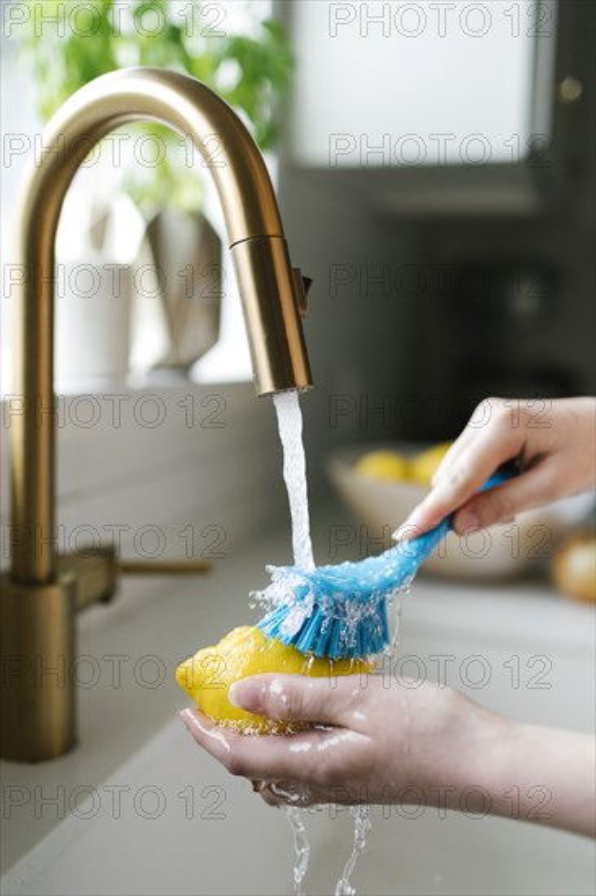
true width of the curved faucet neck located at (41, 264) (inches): 5.8
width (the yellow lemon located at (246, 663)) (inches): 2.1
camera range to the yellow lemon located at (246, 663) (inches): 29.4
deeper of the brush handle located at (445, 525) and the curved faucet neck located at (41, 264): brush handle
